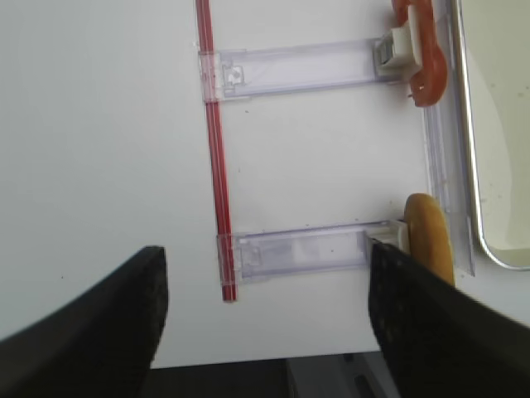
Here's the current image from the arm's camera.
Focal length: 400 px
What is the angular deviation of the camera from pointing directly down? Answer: approx. 3 deg
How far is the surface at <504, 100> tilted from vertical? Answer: approx. 90 deg
